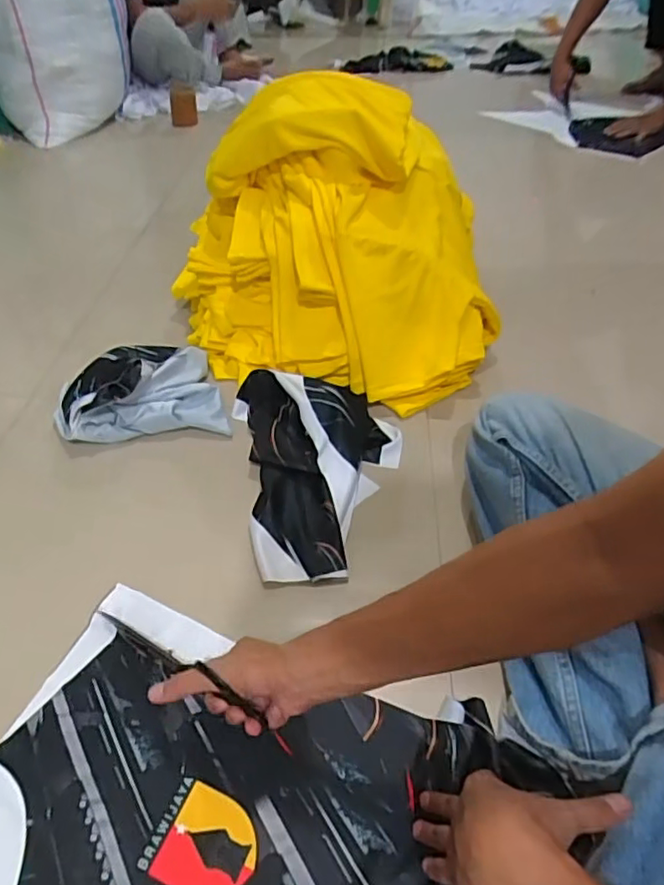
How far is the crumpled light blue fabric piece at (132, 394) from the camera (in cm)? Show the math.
Edges: (53, 418), (225, 406)
Actual size ≈ 24.6 cm
Size in pixels = √((225 - 53)² + (418 - 406)²) = 172 px
Focal length ≈ 600 px
Distance = focal length × actual size / size in pixels = 600 × 24.6 / 172 = 85.8 cm
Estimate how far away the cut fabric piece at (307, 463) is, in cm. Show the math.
Edges: (317, 378), (317, 582)
Actual size ≈ 26.0 cm
Size in pixels = 582 - 378 = 204 px
Distance = focal length × actual size / size in pixels = 600 × 26.0 / 204 = 76.5 cm
